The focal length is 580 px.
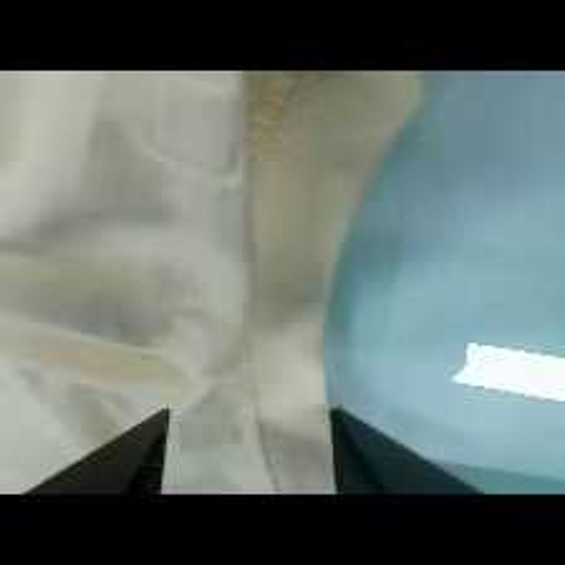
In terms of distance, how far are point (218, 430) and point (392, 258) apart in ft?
0.329

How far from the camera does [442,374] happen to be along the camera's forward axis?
182 mm

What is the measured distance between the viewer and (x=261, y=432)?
218 millimetres

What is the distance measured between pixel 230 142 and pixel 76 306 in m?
0.085

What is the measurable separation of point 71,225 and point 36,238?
0.049ft

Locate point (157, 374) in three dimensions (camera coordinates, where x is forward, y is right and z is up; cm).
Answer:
(21.1, -3.2, -2.2)

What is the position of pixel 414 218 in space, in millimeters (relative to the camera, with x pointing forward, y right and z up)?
(152, 45, 25)

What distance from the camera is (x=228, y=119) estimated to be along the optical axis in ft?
0.479

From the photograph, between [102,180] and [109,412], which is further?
[109,412]

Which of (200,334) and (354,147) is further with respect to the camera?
(200,334)

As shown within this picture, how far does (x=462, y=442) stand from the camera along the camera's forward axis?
19.9 centimetres

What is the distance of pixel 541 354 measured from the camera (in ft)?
0.555

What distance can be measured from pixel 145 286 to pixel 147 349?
28mm

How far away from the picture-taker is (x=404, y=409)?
196mm

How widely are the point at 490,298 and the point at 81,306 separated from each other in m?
0.130

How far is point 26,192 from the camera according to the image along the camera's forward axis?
6.89 inches

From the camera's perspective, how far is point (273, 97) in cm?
14.0

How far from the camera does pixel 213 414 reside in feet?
0.715

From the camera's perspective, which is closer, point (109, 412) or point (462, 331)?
point (462, 331)

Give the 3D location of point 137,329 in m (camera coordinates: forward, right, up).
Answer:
(0.199, -0.037, -0.005)

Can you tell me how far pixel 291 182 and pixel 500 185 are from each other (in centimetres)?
5.1
